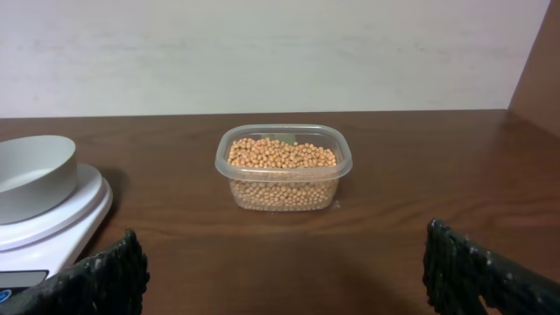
dist the white scale at 61,219 to the point at 493,201 - 51.7 centimeters
depth reading for the white scale at 61,219 - 29.2 centimeters
extra depth of the point at 504,101 over the point at 502,219 - 30.4 centimeters
